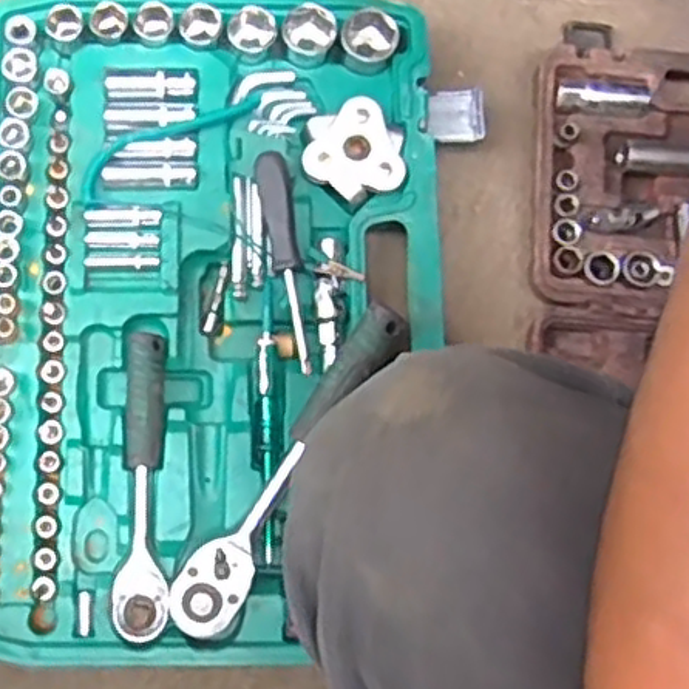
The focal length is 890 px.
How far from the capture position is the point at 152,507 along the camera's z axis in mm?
575

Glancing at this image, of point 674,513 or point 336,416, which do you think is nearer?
point 674,513

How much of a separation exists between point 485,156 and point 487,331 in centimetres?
13.3

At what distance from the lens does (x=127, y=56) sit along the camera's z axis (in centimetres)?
61.1

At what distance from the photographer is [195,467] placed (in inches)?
23.21

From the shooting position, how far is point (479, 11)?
702 mm

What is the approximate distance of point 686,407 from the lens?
260 millimetres

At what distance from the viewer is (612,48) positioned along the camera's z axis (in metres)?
0.71

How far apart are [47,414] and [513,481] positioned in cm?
37.2

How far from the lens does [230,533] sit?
0.58 m

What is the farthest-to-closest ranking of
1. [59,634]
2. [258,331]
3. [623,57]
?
[623,57], [258,331], [59,634]

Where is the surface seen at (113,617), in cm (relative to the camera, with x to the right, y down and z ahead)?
(-14.9, 17.4, 56.2)

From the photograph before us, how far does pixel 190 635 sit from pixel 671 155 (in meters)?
0.48

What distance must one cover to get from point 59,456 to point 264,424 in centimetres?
13.8

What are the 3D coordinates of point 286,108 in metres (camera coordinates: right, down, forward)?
(-0.043, -0.171, 0.631)

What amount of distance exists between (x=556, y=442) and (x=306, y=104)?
39.1 cm

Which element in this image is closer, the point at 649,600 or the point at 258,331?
the point at 649,600

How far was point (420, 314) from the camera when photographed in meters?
0.62

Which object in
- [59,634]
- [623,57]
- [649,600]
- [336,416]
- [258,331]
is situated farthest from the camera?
[623,57]

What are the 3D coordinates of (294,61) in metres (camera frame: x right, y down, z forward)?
(-0.038, -0.208, 0.638)

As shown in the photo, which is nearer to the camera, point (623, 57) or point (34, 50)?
point (34, 50)

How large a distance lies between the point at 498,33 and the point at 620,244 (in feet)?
0.63

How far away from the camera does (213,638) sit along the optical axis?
0.57 m
